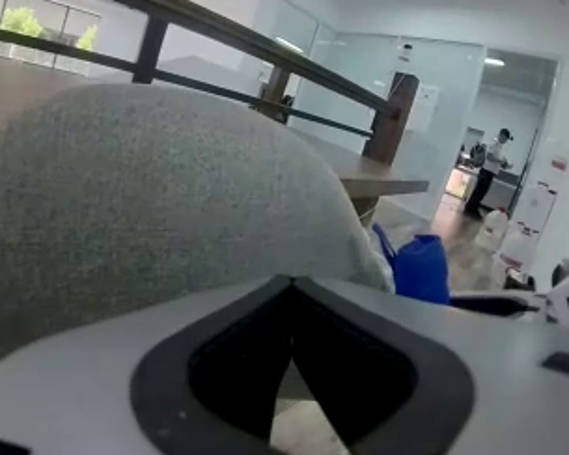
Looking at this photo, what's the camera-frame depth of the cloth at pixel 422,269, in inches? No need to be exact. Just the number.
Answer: 8
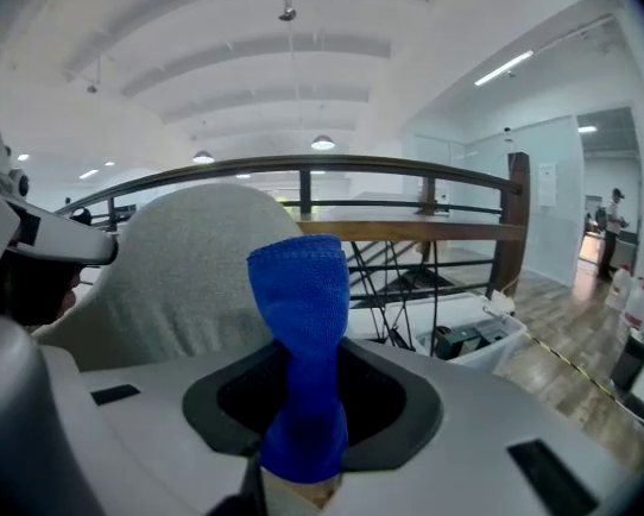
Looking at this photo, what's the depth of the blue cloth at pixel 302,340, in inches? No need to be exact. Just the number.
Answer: 4
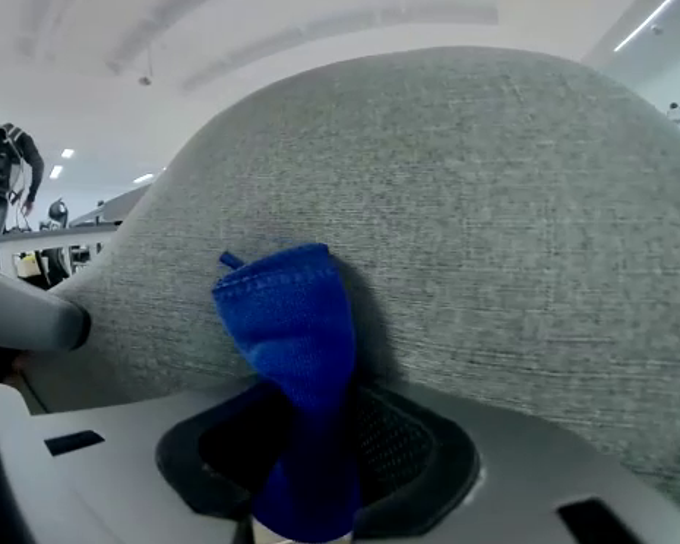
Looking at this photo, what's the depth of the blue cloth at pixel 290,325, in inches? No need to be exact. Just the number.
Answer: 4
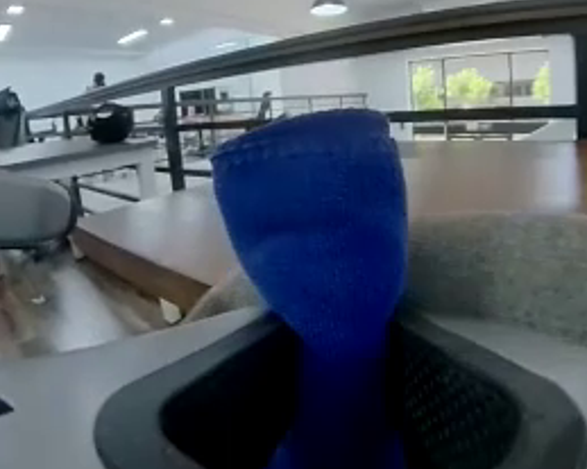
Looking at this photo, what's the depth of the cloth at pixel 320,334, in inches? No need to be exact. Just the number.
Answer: 4
